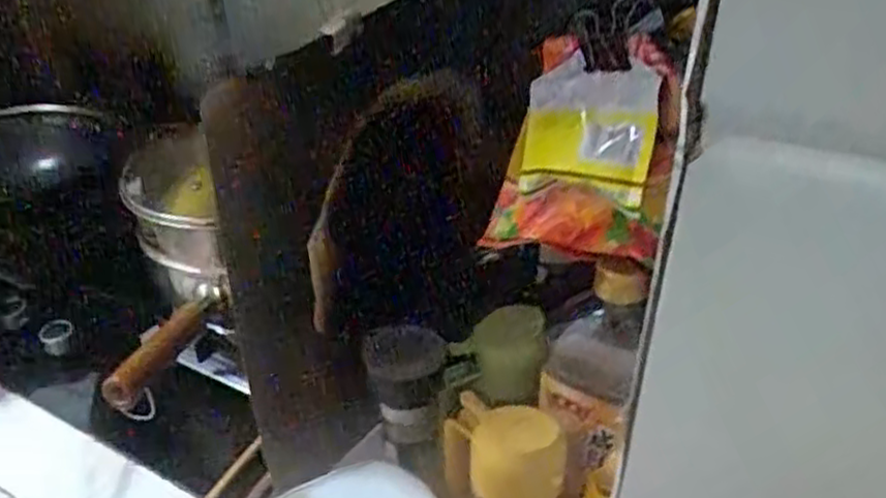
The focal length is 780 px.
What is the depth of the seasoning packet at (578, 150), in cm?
46.4
